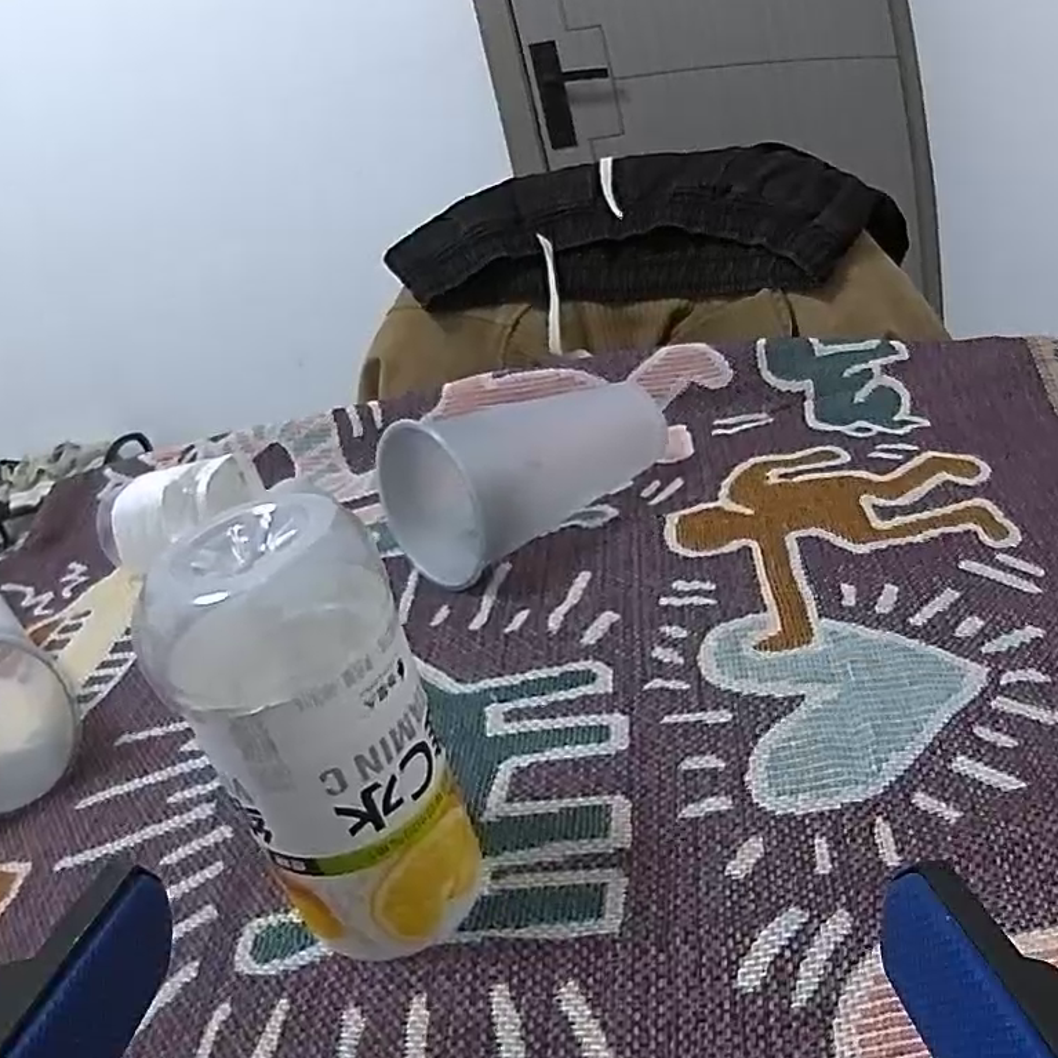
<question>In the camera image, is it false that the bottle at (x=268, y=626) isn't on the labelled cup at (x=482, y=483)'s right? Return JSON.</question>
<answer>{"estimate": "no"}</answer>
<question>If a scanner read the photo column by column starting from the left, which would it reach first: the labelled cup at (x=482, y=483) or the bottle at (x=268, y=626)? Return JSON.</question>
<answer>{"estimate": "the bottle"}</answer>
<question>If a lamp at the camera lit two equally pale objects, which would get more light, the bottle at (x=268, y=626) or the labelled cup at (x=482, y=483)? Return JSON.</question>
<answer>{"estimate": "the bottle"}</answer>
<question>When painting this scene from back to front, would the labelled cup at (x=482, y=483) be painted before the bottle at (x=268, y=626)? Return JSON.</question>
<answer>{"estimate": "yes"}</answer>
